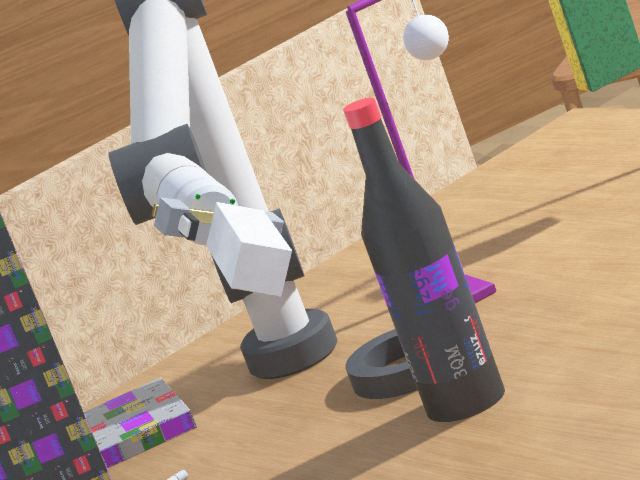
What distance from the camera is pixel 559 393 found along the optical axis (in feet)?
6.712

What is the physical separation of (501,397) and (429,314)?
0.113 m

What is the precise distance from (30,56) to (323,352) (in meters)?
2.614

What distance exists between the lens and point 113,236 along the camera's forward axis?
8.970ft

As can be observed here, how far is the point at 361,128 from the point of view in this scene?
2005mm

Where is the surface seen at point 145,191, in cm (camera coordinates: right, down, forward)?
(-16.4, -4.6, 213.7)

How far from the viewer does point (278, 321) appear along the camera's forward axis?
7.604ft

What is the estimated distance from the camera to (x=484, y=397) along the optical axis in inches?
81.31

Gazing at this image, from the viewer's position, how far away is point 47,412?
216.2 cm

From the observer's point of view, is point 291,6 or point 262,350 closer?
point 262,350

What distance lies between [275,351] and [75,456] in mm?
247

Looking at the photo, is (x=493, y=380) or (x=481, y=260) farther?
(x=481, y=260)

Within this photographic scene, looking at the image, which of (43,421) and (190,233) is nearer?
(190,233)

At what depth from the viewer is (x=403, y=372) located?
7.088 ft

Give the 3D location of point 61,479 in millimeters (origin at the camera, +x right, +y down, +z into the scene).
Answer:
(-248, 230, 2181)

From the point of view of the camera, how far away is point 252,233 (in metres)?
1.934

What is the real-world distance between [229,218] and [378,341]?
337 millimetres
